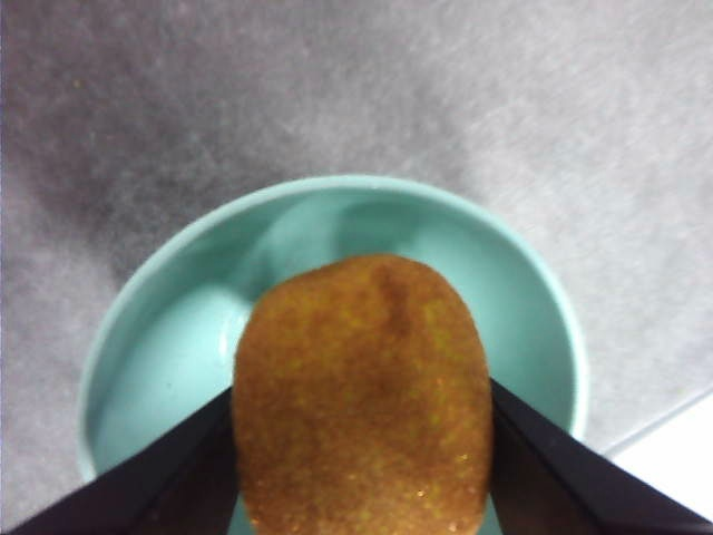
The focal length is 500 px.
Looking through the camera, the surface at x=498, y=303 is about 15.0 cm away.
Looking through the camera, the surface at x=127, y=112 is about 14.9 cm away.
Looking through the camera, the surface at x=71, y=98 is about 14.6 cm away.
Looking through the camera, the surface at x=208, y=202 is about 15.8 cm away.
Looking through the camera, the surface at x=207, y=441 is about 9.2 cm away.
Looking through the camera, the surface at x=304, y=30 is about 15.2 cm away.
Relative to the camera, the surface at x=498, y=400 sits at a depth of 10.5 cm.
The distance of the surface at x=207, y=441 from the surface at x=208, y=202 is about 8.7 cm.
